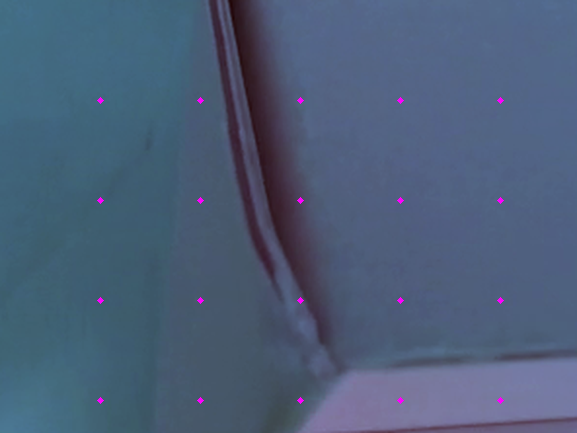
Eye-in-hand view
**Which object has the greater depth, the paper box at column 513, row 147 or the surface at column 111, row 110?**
surface at column 111, row 110

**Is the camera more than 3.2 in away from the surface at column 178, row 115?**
Yep.

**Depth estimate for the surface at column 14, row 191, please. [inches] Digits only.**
4.8

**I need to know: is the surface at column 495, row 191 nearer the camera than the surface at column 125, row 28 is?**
Yep.

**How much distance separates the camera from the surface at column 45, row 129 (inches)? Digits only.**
4.9

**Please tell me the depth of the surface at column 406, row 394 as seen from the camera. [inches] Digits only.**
5.4

